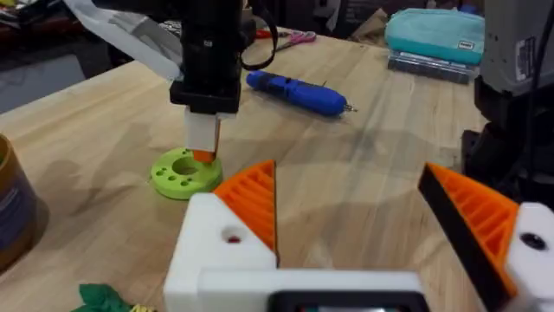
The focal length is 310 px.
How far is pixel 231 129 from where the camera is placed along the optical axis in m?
0.520

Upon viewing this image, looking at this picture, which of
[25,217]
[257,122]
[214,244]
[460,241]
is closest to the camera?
[214,244]

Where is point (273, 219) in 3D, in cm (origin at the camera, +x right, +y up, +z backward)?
(-0.1, -2.9, -14.9)

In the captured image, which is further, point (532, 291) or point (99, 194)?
point (99, 194)

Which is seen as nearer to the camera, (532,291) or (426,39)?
(532,291)

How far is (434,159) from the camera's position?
485mm

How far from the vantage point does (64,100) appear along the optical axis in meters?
0.563

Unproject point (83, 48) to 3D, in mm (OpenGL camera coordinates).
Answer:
(-1862, 1082, -3072)

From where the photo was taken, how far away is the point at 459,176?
17.7 centimetres

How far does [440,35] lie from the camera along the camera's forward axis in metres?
0.718

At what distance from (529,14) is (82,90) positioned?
0.672 metres

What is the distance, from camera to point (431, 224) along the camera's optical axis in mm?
379

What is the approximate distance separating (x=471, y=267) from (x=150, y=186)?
1.176ft

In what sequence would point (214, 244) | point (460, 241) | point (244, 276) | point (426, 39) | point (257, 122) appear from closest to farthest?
point (244, 276) < point (214, 244) < point (460, 241) < point (257, 122) < point (426, 39)

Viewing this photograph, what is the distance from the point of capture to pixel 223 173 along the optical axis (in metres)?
0.432

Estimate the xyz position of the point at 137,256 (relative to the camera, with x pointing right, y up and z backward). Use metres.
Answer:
(-0.140, -0.099, -0.322)

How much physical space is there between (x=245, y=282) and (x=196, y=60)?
24.6cm

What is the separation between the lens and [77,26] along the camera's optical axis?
133.2cm

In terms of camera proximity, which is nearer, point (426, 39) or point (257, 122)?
point (257, 122)

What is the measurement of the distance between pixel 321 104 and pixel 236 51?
0.268 meters

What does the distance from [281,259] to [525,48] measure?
0.324 metres

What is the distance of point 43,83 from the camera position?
1329 mm

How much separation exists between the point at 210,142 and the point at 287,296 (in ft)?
0.852
